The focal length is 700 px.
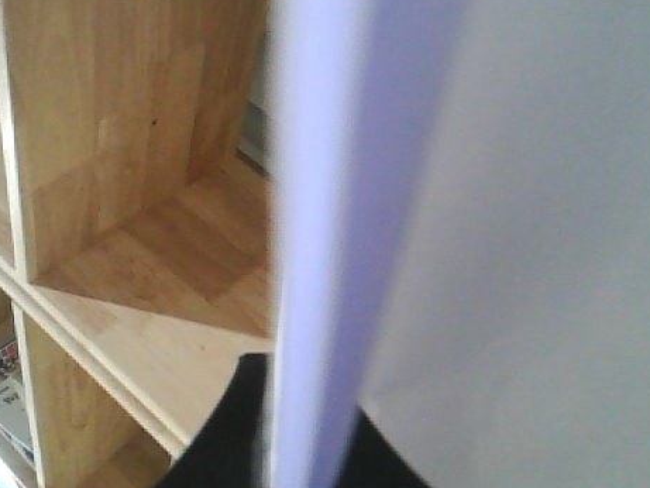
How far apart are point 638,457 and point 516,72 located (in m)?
0.177

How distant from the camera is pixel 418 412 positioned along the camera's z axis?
1.253 ft

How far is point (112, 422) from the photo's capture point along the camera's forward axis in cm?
106.1

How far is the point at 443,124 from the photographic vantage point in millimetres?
299

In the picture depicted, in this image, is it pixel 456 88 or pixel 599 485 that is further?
pixel 599 485

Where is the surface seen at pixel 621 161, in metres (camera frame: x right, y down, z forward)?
(0.112, -0.032, 0.273)

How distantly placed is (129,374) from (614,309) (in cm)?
45.1

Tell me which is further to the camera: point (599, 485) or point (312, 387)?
point (599, 485)

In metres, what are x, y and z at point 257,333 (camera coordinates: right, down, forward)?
(-0.067, 0.088, 0.684)

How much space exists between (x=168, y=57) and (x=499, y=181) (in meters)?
0.402

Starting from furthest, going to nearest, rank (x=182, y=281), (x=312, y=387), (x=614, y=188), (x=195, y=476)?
(x=182, y=281) → (x=614, y=188) → (x=312, y=387) → (x=195, y=476)

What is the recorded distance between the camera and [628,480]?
32.5cm

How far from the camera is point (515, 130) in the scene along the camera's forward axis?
0.290 metres

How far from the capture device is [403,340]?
1.198 ft

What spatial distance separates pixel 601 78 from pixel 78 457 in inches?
38.99

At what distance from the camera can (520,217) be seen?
0.307 metres

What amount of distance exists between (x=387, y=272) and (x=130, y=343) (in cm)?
38.0

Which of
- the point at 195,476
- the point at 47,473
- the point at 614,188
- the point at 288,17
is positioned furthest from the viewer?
the point at 47,473

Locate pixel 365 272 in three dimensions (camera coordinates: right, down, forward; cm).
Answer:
(1.1, 0.8, 19.7)

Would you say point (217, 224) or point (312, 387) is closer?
point (312, 387)

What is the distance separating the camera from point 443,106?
29.3 cm

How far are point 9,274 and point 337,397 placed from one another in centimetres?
64.5

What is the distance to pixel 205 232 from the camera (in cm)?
75.0
